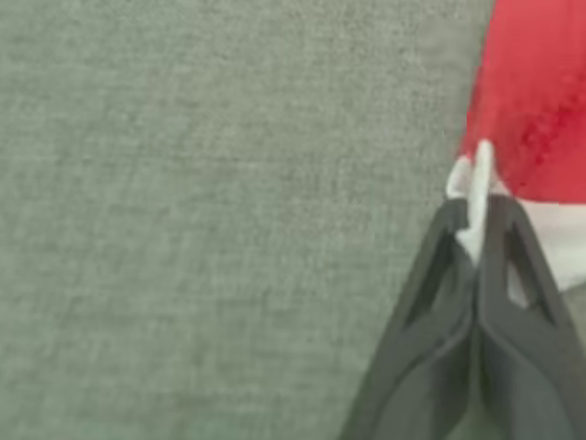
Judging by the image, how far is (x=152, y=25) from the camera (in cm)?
14.2

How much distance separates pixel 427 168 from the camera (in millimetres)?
112

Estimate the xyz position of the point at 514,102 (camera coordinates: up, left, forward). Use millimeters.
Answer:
(21, -39, 118)

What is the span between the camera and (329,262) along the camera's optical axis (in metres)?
0.105

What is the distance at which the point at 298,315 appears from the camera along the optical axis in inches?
3.96

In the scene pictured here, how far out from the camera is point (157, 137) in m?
0.124

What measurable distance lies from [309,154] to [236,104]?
0.018 metres

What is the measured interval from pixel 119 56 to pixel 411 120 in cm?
5.6

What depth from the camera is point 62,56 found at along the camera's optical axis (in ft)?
0.458

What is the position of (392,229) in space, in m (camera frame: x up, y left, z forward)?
(-0.001, -0.016, 0.106)

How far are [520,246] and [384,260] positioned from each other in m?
0.021

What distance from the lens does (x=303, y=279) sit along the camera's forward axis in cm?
10.4

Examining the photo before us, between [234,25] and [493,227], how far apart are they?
7.0cm

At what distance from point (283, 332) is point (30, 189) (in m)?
0.049

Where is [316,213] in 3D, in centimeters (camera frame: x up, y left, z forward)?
(0.1, -0.4, 11.0)

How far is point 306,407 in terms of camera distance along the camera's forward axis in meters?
0.093

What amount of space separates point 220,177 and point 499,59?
5.4 centimetres

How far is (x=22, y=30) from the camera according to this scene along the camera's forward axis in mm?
146
